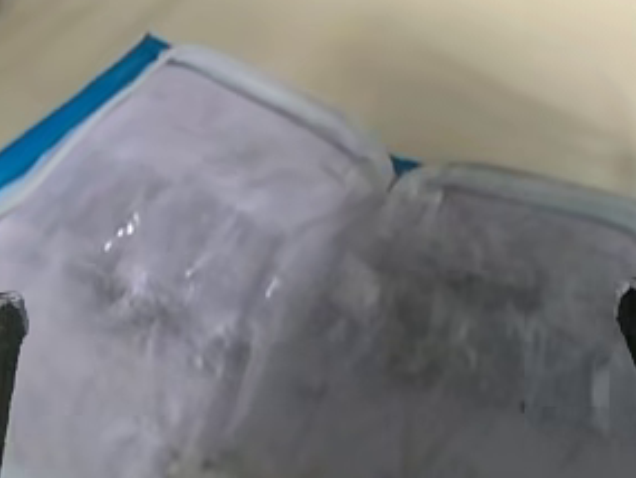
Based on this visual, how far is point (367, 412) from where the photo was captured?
0.187 metres

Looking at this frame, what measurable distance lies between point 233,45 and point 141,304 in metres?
0.160

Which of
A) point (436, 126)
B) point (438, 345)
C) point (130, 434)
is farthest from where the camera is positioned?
point (436, 126)

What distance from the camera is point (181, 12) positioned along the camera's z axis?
35.3cm

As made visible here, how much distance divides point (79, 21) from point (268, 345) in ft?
0.616

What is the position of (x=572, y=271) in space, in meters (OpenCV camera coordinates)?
(0.065, 0.008, 0.236)

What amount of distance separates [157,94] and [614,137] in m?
0.160

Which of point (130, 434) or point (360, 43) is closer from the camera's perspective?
point (130, 434)

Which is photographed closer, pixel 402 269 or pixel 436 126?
pixel 402 269

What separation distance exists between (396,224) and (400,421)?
0.070 metres

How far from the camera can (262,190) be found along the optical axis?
245 millimetres

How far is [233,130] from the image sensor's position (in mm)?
268

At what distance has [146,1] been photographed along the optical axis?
0.356 metres

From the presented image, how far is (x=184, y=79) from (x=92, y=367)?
0.133 metres

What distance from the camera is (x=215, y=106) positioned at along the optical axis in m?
0.279

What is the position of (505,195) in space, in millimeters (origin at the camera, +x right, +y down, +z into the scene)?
(54, -13, 262)

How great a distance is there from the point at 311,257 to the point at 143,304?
0.046 metres

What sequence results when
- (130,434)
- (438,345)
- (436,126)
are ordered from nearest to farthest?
(130,434) < (438,345) < (436,126)

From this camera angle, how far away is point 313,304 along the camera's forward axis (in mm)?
210

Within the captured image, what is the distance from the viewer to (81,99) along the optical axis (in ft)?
0.905

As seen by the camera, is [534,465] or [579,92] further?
[579,92]

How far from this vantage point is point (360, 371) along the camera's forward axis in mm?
195

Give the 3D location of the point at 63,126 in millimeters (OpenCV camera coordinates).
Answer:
(-77, -34, 261)
